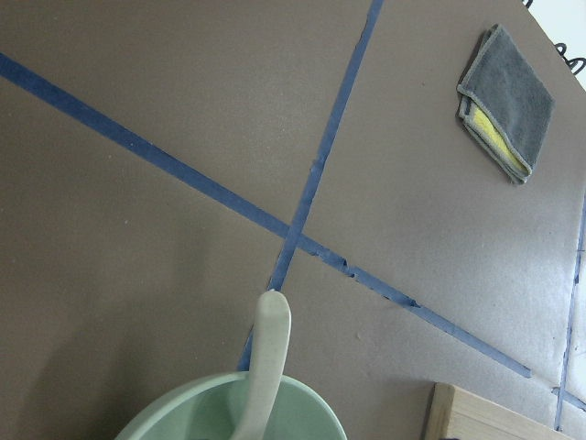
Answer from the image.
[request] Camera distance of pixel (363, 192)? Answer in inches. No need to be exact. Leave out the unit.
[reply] 14
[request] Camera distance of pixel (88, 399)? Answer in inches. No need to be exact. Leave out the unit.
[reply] 9
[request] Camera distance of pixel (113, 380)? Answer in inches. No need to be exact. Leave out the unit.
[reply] 9
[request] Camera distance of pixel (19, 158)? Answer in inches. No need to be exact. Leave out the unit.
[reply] 9
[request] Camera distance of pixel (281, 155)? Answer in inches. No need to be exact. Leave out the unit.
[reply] 12
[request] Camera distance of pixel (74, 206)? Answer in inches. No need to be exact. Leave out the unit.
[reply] 9
